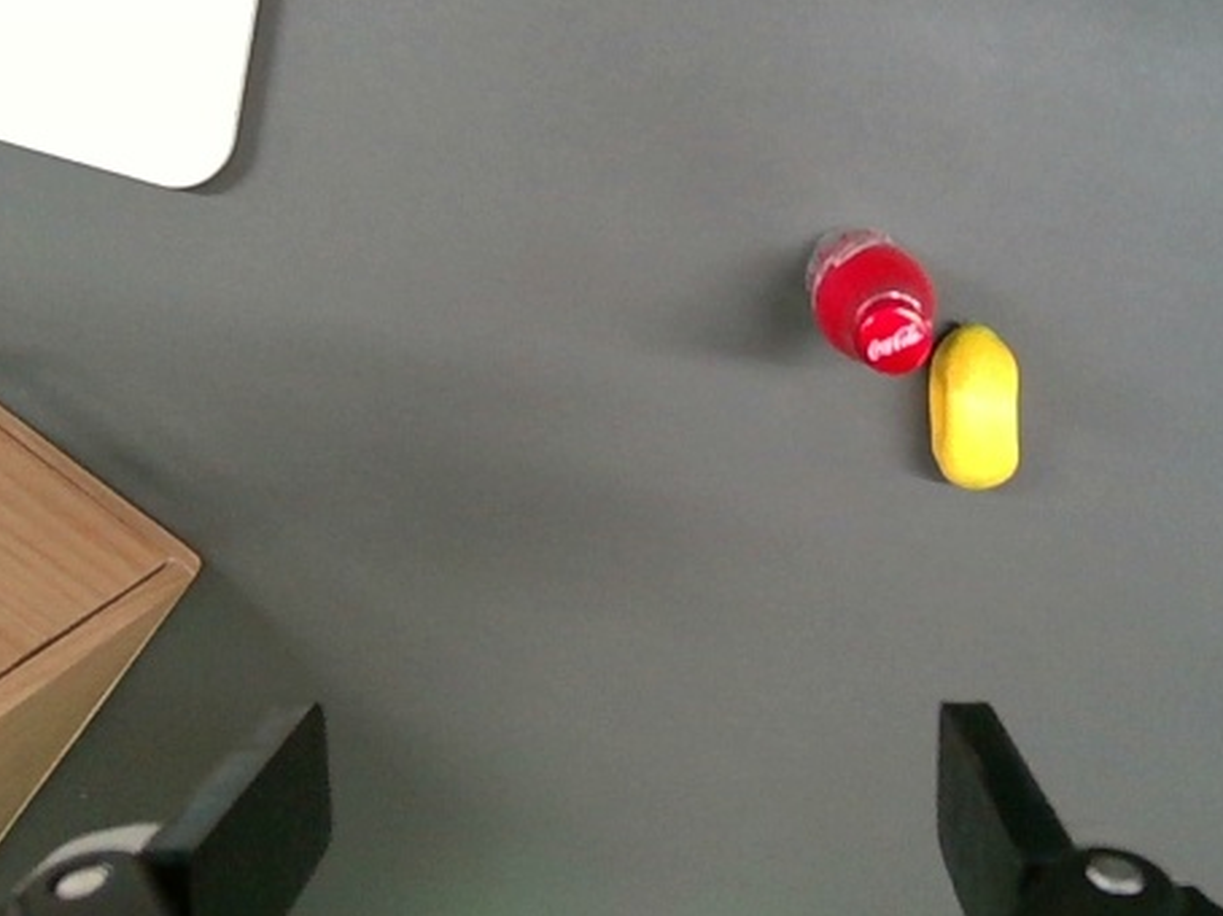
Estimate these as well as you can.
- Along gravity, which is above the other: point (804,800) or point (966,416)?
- point (966,416)
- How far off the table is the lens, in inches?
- 21.5 inches
